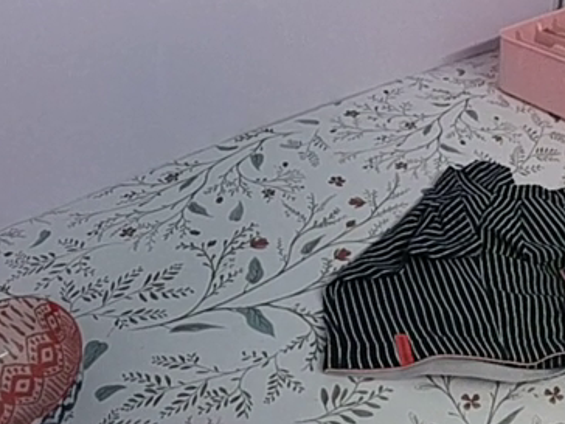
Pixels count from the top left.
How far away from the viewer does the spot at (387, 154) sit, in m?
0.566 metres.
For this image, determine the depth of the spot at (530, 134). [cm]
59.0 centimetres.
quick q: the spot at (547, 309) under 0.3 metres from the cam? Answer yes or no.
No.
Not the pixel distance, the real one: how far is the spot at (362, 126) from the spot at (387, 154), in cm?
6.7 centimetres.
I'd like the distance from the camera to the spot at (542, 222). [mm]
439 millimetres.
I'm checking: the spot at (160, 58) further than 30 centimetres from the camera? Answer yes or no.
Yes.
